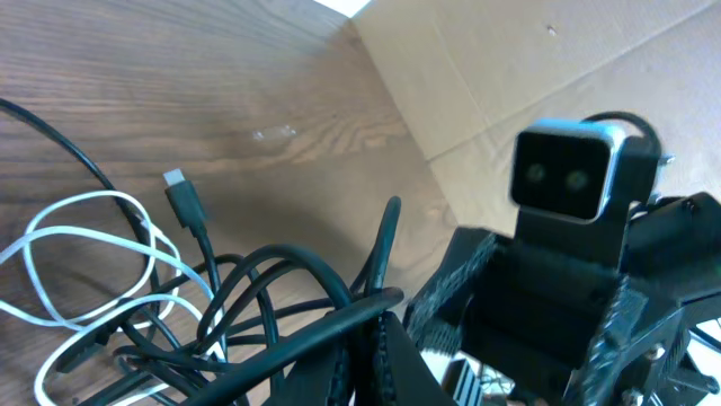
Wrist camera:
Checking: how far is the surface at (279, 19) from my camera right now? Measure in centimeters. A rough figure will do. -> 64
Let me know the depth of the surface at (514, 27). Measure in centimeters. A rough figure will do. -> 79
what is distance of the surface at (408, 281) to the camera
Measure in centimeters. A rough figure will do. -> 59
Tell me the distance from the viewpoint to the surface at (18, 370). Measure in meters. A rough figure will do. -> 0.20
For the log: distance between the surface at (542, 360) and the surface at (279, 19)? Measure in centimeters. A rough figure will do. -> 66
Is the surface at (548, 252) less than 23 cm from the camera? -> Yes.
